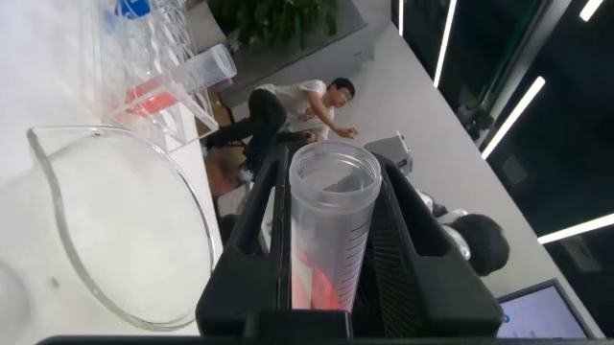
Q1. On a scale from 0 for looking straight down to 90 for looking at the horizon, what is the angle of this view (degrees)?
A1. 82

